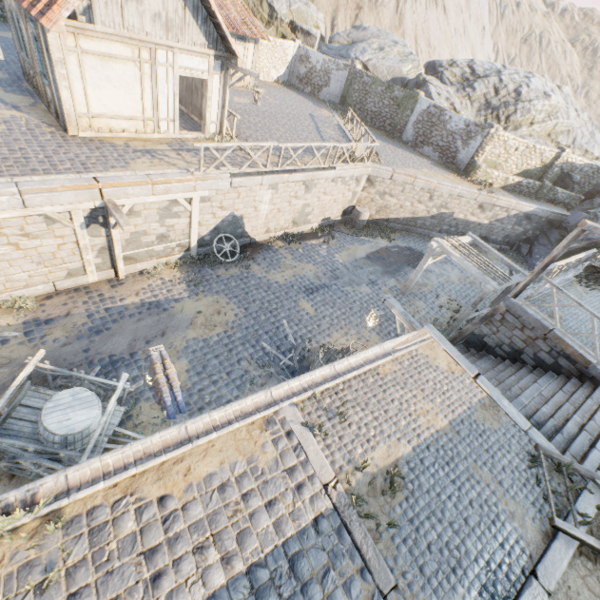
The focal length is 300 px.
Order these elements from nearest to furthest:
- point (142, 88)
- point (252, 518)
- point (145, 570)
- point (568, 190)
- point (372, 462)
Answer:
point (145, 570), point (252, 518), point (372, 462), point (142, 88), point (568, 190)

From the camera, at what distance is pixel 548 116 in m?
25.8

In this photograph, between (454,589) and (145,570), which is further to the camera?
(454,589)

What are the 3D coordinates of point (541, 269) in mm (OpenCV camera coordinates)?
(7674, -962, 9672)

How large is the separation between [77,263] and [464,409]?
11.6m

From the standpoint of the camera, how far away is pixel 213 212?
38.9 ft

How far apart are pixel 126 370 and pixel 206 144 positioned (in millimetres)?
7457

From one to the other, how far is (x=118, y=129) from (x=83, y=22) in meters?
2.99

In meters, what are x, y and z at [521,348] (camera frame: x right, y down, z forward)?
(7.73, 1.70, 10.62)

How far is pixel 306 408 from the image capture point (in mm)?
5573

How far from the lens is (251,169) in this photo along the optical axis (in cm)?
1183

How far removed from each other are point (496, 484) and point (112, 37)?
50.1 feet

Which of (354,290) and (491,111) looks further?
(491,111)

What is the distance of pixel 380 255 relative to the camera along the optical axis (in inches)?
666

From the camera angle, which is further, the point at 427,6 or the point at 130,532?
the point at 427,6

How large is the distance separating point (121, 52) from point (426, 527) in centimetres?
1471

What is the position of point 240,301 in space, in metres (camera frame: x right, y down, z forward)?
(-2.27, 0.08, 11.53)

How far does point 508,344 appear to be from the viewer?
35.9ft

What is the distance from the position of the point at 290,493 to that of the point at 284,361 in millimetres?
5715

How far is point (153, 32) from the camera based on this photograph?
389 inches

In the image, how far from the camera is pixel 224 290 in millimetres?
11738

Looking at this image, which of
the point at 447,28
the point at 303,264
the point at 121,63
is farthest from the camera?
the point at 447,28

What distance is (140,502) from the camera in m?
3.96
